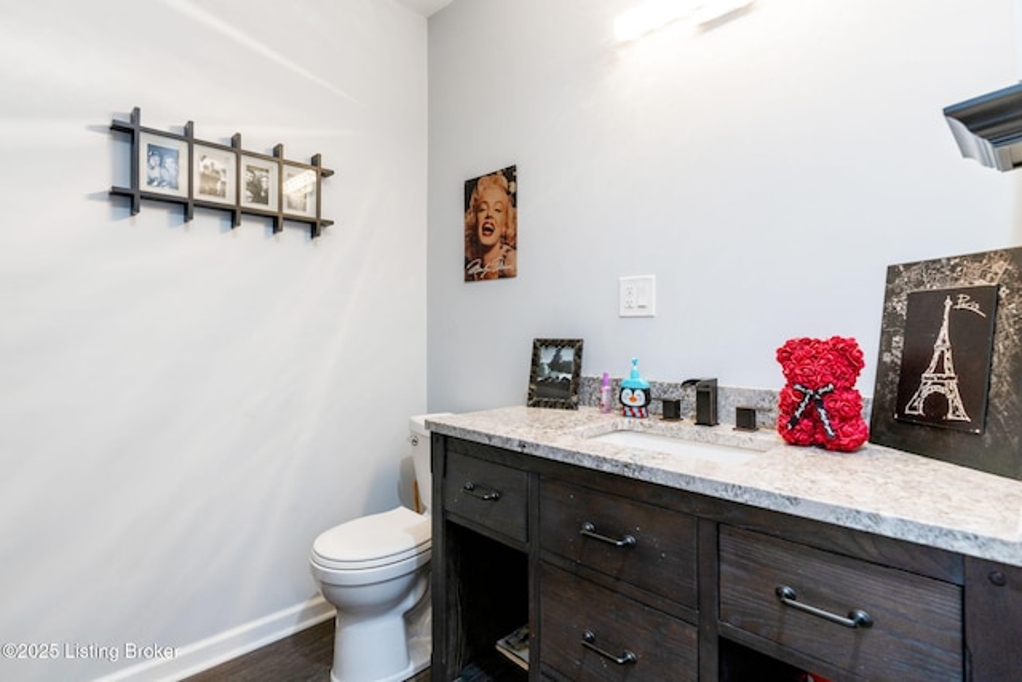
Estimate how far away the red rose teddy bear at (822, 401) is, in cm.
109.6
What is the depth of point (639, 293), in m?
1.635
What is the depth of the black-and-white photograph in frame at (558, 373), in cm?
180.3
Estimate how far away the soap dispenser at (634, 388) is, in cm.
152.6
